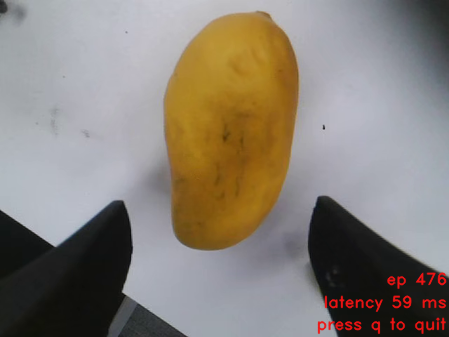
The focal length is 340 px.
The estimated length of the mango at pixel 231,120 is 10.9 centimeters.
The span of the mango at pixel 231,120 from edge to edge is 5.8 centimeters.
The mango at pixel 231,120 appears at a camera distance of 14.1 centimeters.
